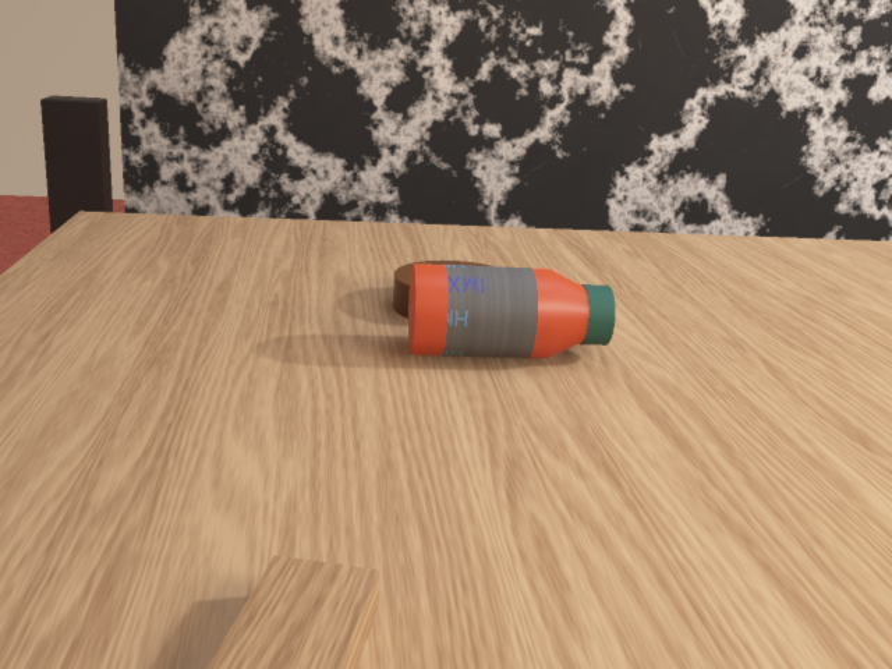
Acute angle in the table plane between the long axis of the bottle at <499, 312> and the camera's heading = 83 degrees
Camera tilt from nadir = 71 degrees
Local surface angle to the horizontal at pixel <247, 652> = 0 degrees
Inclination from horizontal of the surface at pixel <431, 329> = 83 degrees
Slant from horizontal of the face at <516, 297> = 54 degrees
